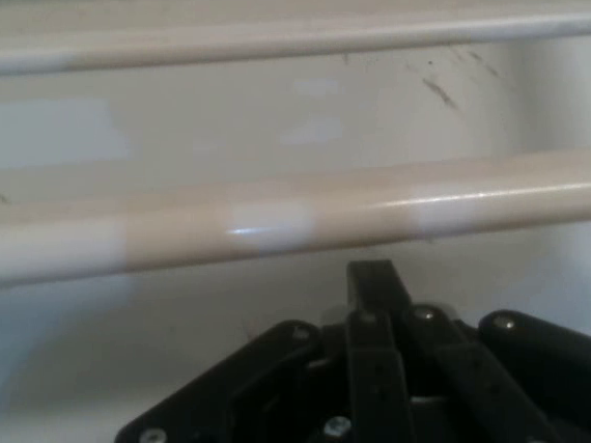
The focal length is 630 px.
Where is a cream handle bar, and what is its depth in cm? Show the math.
Position in the image: (259, 219)
Edge pixels: (255, 181), (262, 253)
Span in pixels = sqrt((262 - 255)^2 + (253 - 181)^2) = 72 px
Actual span: about 1.8 cm
Distance from the camera = focal length * actual span / span in pixels = 630 * 1.8 / 72 = 15.8 cm
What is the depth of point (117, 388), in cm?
24.6
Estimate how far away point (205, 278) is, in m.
0.271
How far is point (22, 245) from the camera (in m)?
0.143
